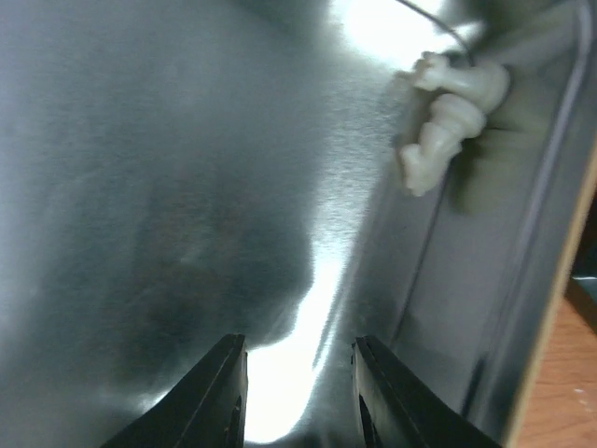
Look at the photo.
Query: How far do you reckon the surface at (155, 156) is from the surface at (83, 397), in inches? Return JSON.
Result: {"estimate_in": 3.0}
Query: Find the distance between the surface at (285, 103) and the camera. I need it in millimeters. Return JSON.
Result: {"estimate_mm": 122}
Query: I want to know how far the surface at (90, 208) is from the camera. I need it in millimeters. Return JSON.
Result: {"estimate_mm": 107}
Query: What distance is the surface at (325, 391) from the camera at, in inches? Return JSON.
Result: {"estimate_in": 5.2}
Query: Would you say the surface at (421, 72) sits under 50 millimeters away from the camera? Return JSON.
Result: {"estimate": false}
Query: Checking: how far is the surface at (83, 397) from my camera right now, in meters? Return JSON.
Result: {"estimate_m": 0.110}
